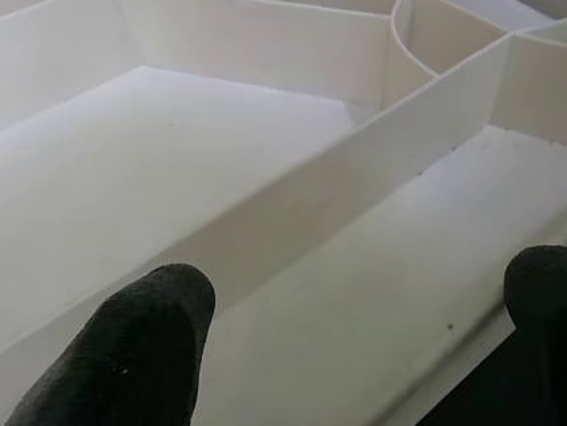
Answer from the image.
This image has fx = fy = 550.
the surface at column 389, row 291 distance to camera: 5.5 inches
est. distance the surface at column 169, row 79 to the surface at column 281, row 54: 1.9 inches
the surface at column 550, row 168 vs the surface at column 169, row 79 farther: The surface at column 169, row 79
